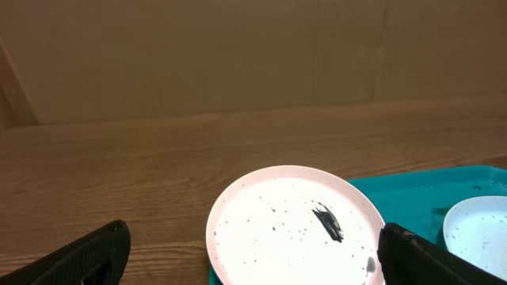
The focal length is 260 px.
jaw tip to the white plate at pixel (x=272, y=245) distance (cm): 19
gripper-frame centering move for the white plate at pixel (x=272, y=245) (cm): 2 right, then 14 down
